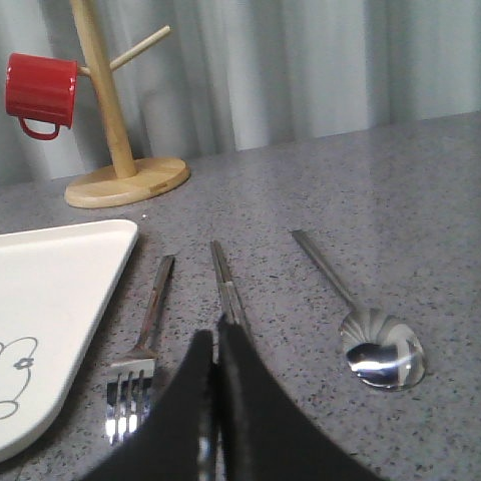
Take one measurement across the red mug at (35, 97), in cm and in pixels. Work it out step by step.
Physical size: about 6.7 cm
Edge pixels: (5, 93), (73, 102)
Size in the image = sqrt((73 - 5)^2 + (102 - 93)^2) = 69 px
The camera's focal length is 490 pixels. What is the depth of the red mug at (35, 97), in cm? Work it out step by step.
Distance = focal length * physical size / size in the image = 490 * 6.7 / 69 = 47.6 cm
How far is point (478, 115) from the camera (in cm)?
60.6
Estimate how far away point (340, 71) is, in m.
0.619
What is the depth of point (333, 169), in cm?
51.8
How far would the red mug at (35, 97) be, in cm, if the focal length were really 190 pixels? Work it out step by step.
Distance = focal length * physical size / size in the image = 190 * 6.7 / 69 = 18.4 cm
